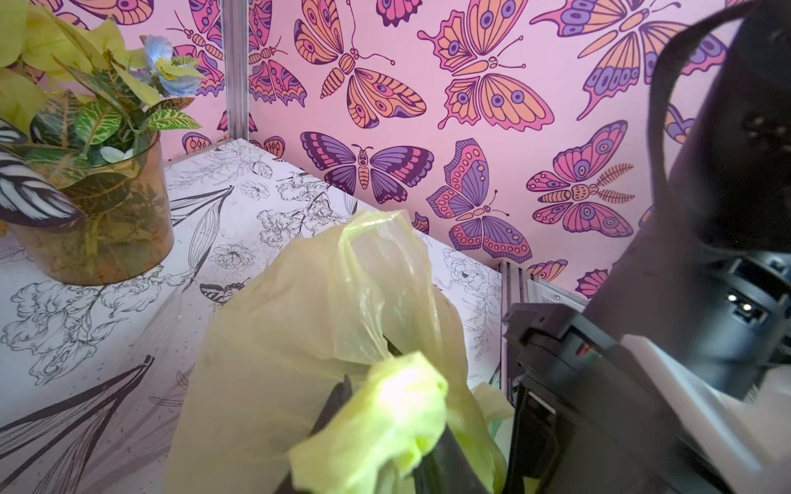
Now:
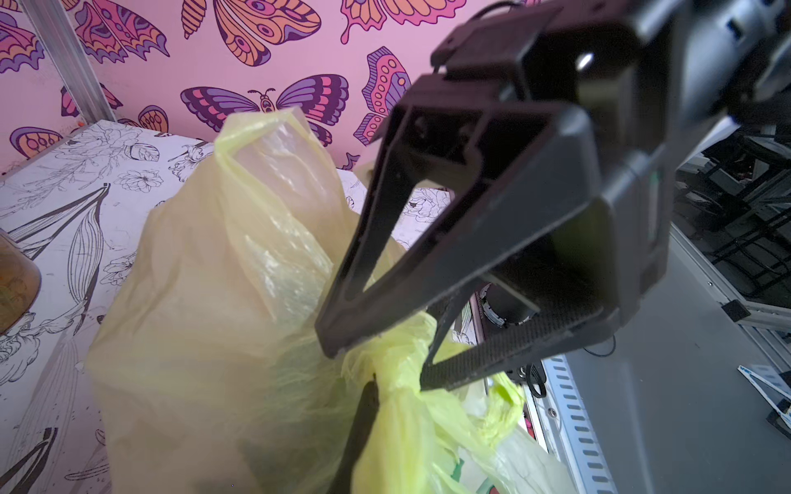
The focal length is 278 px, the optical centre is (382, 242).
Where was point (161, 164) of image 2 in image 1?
[271, 181]
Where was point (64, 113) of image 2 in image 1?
[219, 127]
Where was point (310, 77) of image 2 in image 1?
[404, 146]
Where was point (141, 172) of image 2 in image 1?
[256, 184]
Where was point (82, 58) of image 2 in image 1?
[245, 95]
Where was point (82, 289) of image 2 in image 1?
[196, 259]
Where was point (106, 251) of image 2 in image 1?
[218, 236]
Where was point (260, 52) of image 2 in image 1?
[371, 119]
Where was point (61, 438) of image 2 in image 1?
[154, 367]
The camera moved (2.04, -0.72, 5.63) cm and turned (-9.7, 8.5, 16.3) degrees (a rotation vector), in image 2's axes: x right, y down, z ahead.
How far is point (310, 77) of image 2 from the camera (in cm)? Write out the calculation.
In image 1: (404, 146)
Lens distortion: small, but non-square pixels can throw off triangulation
Depth by eye ≈ 50.0 cm
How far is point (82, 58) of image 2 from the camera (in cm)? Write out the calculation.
In image 1: (245, 95)
Lens distortion: small, but non-square pixels can throw off triangulation
Depth by eye ≈ 49.2 cm
